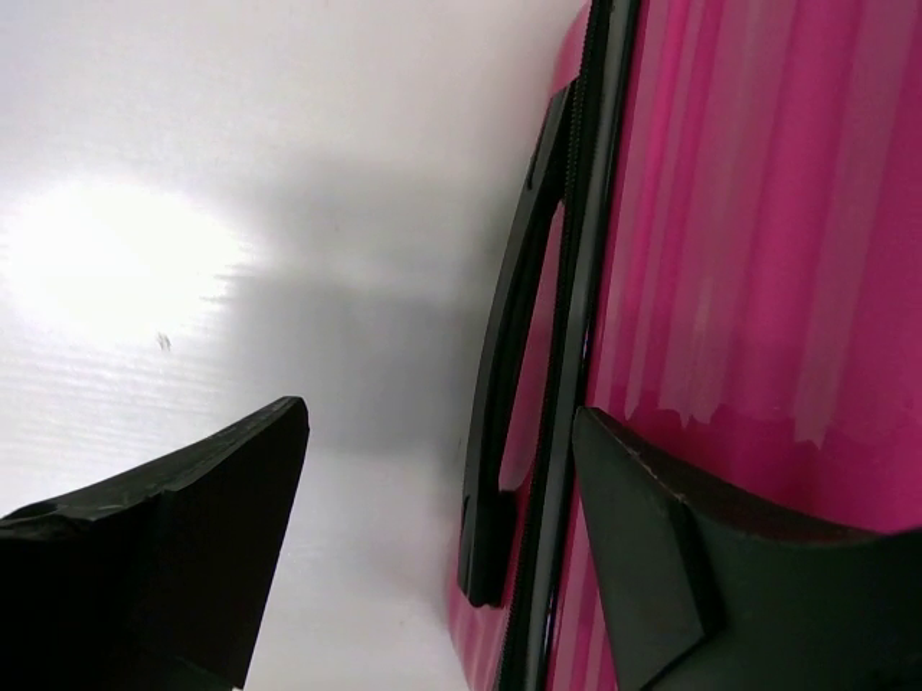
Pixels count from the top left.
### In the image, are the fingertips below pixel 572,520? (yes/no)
No

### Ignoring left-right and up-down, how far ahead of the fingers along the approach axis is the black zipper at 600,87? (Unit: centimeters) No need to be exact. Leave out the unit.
8

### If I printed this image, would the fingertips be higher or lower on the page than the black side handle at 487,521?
Higher

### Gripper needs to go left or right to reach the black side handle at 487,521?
right

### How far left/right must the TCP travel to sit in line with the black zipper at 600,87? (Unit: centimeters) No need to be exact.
right: 5

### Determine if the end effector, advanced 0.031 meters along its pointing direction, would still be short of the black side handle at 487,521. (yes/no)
No

